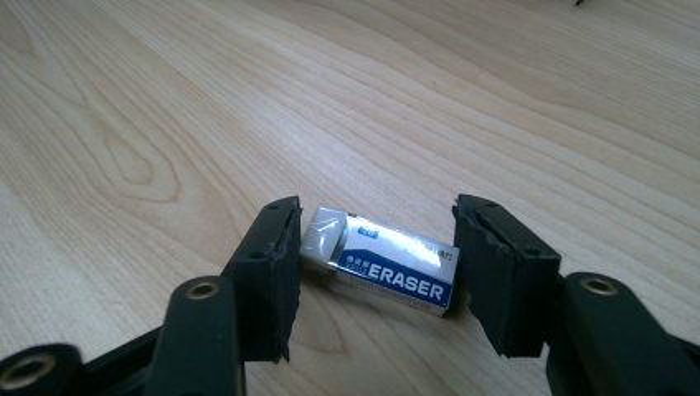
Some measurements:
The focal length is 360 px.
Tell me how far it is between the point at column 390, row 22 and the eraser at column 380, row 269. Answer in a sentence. A string stretched from the point at column 390, row 22 to the eraser at column 380, row 269 would measure 13.8 cm.
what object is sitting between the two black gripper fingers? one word eraser
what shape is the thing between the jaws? it's a small rectangular block.
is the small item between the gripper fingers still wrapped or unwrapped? still wrapped in clear plastic
